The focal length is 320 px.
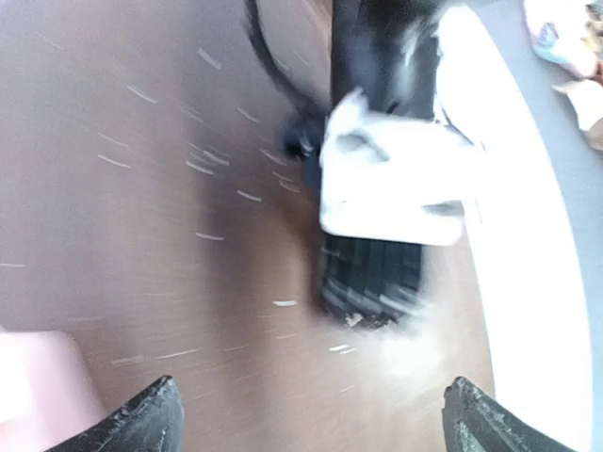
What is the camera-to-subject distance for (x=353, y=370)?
22.4cm

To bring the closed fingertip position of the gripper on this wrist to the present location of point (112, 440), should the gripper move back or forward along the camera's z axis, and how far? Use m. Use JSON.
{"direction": "back", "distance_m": 0.037}

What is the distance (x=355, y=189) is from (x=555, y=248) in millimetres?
268

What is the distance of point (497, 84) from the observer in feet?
0.918

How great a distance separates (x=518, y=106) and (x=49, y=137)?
503 mm

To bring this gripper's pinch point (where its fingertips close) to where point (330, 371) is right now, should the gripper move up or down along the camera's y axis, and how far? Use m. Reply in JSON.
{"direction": "down", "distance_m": 0.049}

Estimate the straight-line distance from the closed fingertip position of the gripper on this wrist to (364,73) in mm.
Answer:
140

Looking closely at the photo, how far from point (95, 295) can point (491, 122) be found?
400 mm

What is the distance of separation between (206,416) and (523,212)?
0.329m

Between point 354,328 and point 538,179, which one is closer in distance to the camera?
point 354,328

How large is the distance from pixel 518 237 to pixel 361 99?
211 mm

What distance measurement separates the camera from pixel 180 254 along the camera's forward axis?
232 mm

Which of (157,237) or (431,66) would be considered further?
(157,237)

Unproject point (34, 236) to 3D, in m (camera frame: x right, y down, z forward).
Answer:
(-0.264, 0.001, 0.226)

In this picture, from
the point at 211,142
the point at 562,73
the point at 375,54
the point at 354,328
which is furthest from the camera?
the point at 562,73

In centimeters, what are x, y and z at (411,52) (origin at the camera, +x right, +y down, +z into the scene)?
(4.8, -8.7, 12.8)

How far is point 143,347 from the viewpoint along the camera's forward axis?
0.712 feet

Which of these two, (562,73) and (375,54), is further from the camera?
(562,73)

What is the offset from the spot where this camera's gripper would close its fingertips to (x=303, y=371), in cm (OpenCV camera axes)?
(-0.5, 4.8, 12.9)

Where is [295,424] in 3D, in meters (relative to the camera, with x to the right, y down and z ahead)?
(-0.011, 0.145, 0.214)

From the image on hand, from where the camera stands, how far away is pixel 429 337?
232 mm

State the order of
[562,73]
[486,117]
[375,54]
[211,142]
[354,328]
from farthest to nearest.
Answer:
[562,73] > [486,117] > [211,142] > [354,328] > [375,54]

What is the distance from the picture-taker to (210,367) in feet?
0.716

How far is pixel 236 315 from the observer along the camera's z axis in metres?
0.227

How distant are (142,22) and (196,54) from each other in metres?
0.104

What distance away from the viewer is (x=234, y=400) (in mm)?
215

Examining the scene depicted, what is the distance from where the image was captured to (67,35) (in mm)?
271
